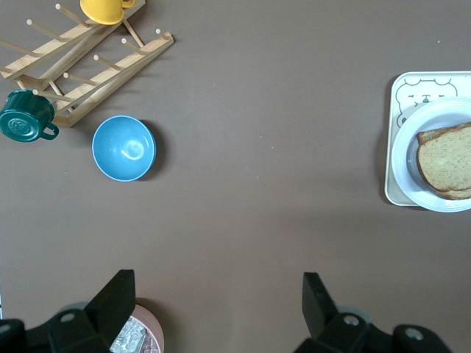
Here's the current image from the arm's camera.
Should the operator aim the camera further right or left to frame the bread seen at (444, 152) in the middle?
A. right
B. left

A

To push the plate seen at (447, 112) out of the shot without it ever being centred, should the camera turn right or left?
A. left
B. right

A

